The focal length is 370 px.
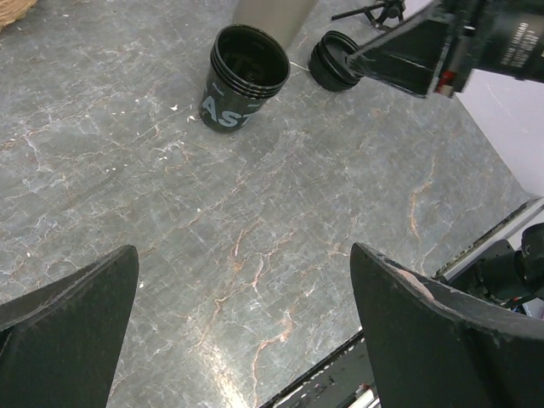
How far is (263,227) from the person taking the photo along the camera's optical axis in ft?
1.47

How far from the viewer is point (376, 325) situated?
0.395 ft

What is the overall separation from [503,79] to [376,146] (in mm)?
345

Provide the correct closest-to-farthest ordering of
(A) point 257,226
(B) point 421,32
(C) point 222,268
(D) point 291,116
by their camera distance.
(B) point 421,32, (C) point 222,268, (A) point 257,226, (D) point 291,116

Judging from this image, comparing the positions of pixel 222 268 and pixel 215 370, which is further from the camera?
pixel 222 268

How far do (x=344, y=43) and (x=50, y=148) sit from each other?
1.558 feet

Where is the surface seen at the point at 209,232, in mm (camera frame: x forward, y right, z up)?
(414, -72, -32)

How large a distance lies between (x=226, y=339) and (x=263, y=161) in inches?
9.00

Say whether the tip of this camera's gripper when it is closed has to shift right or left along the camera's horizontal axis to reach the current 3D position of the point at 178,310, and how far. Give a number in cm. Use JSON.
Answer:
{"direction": "left", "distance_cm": 8.3}

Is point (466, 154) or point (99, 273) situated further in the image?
point (466, 154)

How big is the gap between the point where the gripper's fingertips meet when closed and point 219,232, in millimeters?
276

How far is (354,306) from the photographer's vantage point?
1.514 feet

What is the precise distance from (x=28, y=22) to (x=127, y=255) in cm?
44.0

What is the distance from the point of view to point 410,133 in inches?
25.99

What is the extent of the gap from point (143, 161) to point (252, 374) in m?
0.26

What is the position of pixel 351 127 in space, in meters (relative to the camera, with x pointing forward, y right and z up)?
(0.596, 0.125, 0.123)

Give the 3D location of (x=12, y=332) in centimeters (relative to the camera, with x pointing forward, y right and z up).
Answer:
(6.6, -5.0, -2.5)

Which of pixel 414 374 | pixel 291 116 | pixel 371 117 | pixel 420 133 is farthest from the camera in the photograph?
pixel 420 133

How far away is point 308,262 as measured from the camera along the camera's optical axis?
45.7 centimetres

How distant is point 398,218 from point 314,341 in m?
0.24

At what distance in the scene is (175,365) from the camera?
1.126 feet

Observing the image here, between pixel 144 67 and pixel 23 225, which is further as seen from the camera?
pixel 144 67

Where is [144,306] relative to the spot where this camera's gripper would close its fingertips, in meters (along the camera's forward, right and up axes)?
(0.204, -0.113, -0.082)

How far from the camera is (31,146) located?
362 millimetres

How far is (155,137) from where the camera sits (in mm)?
431

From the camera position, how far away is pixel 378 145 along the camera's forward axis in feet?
1.99

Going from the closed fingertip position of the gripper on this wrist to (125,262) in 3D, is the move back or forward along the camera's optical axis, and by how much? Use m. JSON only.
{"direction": "back", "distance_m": 0.020}
